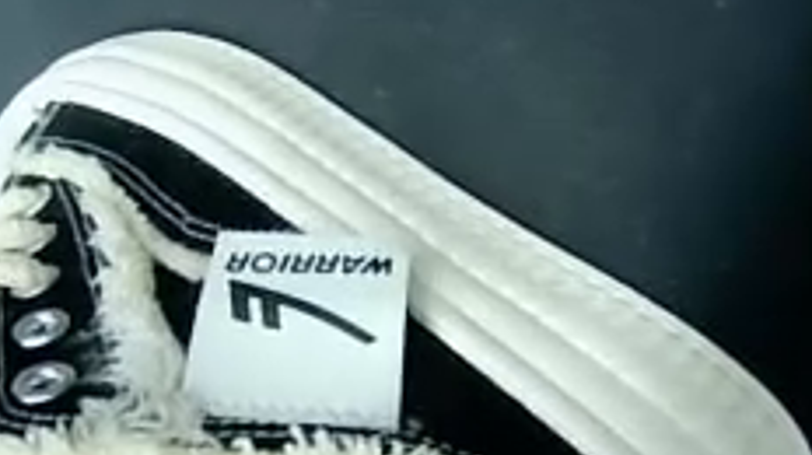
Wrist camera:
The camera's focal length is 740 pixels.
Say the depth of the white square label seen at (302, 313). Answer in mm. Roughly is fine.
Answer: 118 mm or so.
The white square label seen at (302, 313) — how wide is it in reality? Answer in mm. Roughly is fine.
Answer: Somewhere near 34 mm.
